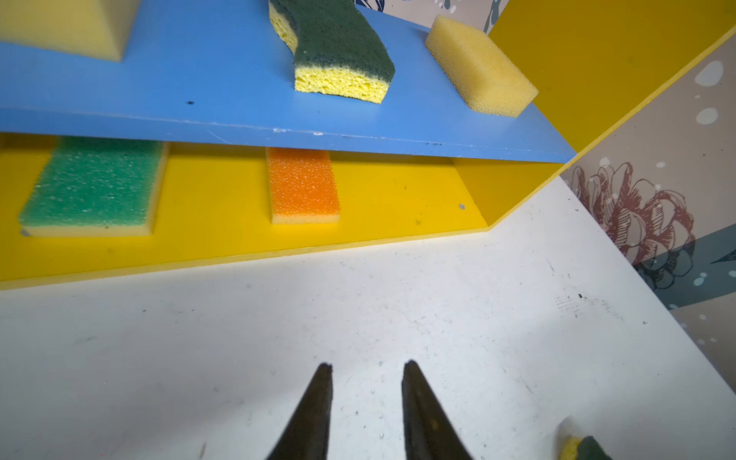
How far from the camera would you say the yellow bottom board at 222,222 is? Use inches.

From where the picture was taken, the yellow bottom board at 222,222 is about 9.4 in away.

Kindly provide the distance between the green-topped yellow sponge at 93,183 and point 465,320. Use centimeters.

The distance of the green-topped yellow sponge at 93,183 from point 465,320 is about 35.8 cm.

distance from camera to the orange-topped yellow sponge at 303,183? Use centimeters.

From the viewpoint of this photo, the orange-topped yellow sponge at 303,183 is 27.1 cm away.

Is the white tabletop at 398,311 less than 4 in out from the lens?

No.

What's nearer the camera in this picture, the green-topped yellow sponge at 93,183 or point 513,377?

Of point 513,377 and the green-topped yellow sponge at 93,183, the one nearer the lens is the green-topped yellow sponge at 93,183.

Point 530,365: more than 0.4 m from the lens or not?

No.

